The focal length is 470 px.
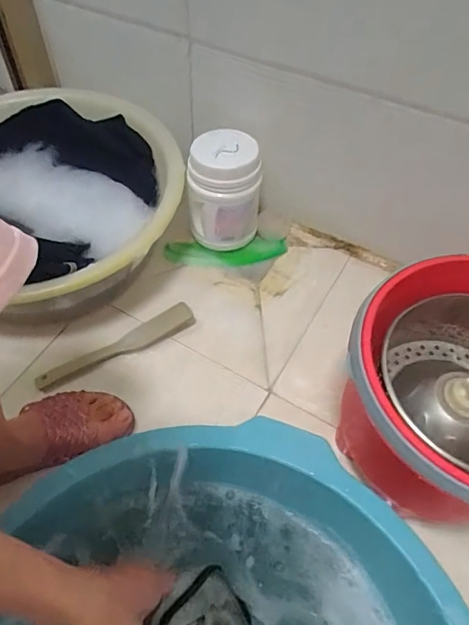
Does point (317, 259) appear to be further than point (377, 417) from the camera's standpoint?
Yes

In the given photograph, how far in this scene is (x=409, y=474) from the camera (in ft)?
1.885

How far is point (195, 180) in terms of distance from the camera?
68.7cm

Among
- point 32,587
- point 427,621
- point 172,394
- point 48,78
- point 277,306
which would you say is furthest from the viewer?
point 48,78

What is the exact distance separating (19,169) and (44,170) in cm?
4.4

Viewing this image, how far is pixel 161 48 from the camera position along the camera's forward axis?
2.287ft

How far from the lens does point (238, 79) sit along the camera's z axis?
2.172 feet

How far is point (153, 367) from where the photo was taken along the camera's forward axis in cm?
64.7

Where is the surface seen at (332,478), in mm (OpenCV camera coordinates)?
(77, 132, 381)

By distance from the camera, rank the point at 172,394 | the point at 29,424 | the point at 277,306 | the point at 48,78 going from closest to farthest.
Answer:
1. the point at 29,424
2. the point at 172,394
3. the point at 277,306
4. the point at 48,78

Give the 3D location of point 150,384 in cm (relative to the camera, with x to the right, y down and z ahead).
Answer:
(-11.5, 9.7, 63.9)

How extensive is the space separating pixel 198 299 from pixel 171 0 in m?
0.405

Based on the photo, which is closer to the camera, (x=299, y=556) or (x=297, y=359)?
(x=299, y=556)

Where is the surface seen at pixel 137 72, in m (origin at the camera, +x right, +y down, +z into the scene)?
(-0.158, -0.388, 0.759)

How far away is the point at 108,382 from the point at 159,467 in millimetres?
258

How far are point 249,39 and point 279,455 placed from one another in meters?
0.479

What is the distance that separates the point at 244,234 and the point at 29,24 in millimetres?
491

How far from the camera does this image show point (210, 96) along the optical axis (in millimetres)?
722

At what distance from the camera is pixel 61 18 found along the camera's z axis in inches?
29.20

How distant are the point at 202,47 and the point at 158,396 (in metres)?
0.482

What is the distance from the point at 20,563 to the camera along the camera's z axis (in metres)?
0.302

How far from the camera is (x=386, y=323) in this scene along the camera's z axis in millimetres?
470

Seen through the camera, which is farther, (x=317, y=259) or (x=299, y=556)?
(x=317, y=259)
